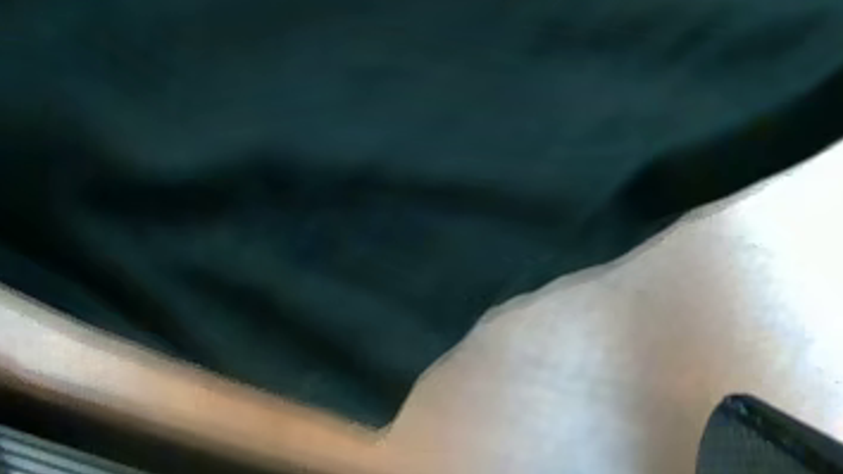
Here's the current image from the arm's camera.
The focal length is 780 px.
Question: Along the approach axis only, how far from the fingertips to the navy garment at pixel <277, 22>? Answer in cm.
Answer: 9.9cm

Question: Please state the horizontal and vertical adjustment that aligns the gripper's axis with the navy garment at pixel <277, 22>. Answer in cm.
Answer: left 1.5cm; up 2.4cm

